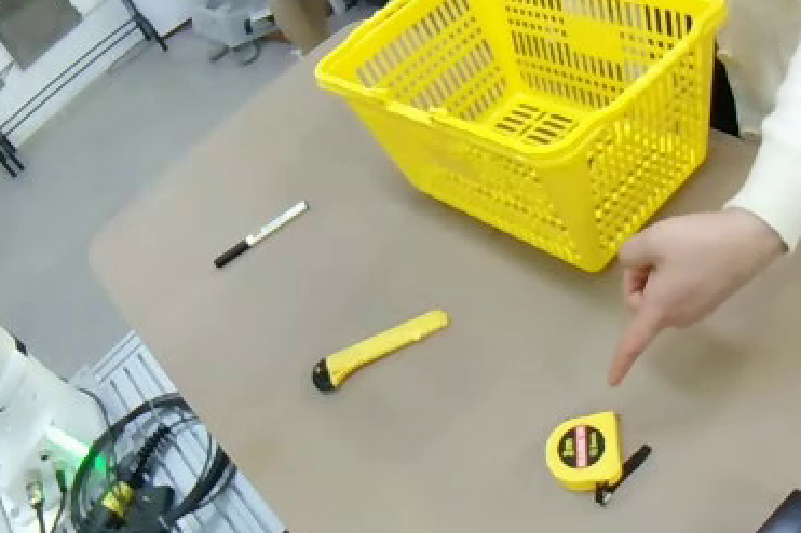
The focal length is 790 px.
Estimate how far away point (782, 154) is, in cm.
53.2
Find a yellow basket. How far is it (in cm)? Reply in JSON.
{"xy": [534, 89], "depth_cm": 90.4}
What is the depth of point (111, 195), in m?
2.966
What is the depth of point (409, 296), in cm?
79.2
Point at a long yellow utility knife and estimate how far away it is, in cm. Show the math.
Location: (333, 370)
Endpoints: (314, 382), (439, 311)
Apparent size = sqrt((439 - 314)^2 + (382 - 311)^2) = 144 px
Real size: about 14.0 cm
Depth = focal length * real size / apparent size = 790 * 14.0 / 144 = 76.8 cm
